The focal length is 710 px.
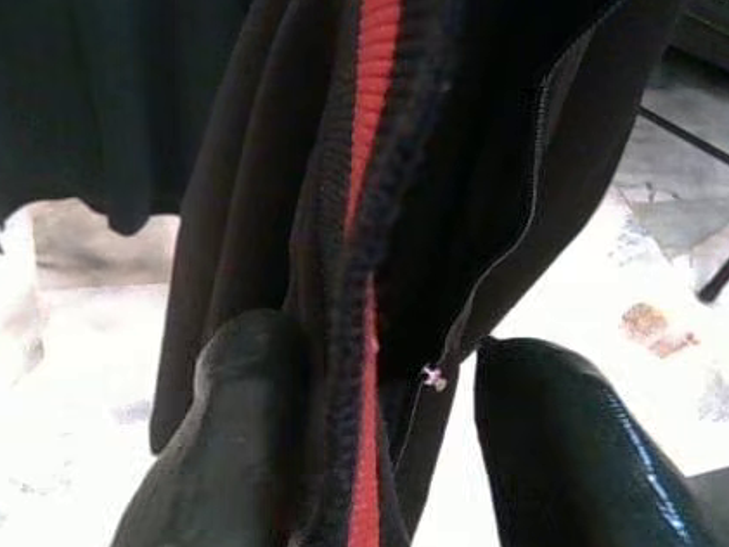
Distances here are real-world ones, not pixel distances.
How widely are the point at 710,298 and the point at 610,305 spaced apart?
16.7 cm

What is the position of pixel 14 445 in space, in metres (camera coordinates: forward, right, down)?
(0.830, -0.424, 0.209)

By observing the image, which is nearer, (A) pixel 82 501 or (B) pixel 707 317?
(A) pixel 82 501

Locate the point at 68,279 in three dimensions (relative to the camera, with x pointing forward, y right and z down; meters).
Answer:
(0.975, -0.418, 0.009)

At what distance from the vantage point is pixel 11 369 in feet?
2.904

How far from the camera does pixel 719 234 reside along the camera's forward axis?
1201mm

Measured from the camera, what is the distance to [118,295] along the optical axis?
0.973 m

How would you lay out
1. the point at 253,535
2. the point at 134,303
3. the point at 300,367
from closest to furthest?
the point at 253,535
the point at 300,367
the point at 134,303

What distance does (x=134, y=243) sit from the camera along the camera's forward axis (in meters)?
1.028

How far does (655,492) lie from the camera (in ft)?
0.214

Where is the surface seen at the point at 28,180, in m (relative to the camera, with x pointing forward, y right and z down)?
(0.816, -0.398, -0.109)

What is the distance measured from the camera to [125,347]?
927 mm

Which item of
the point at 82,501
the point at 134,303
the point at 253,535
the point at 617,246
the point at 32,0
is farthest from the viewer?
the point at 617,246

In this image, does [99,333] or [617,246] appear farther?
[617,246]

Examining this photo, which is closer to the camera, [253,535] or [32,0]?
[253,535]

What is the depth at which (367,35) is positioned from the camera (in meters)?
0.064

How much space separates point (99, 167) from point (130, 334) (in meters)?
0.243

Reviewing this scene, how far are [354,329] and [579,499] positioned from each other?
27 millimetres

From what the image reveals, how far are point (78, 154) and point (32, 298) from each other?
0.266m

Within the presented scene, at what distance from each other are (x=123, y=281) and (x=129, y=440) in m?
0.242

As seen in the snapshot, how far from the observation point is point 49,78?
0.687 metres

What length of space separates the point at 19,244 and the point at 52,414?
11.07 inches

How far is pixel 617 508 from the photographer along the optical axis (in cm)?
6.4
